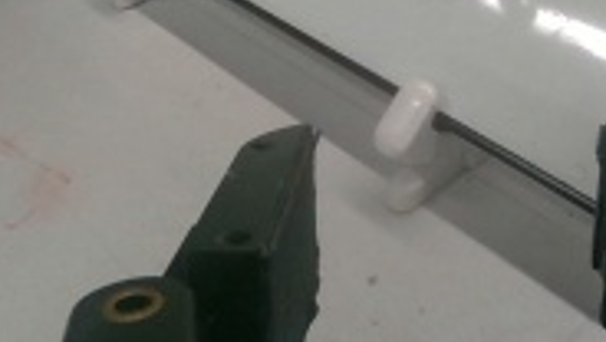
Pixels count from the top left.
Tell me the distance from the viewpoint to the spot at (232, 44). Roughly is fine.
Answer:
282 millimetres
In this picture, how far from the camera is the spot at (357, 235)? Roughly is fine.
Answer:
206 millimetres
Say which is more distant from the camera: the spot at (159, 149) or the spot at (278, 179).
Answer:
the spot at (159, 149)
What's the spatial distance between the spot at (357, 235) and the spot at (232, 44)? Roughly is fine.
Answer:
110 millimetres
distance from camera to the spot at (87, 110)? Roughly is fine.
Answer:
269 millimetres
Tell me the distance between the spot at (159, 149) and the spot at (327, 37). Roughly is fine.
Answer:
70 millimetres
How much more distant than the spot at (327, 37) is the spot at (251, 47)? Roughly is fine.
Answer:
59 millimetres
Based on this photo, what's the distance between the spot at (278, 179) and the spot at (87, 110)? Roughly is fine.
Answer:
197 millimetres
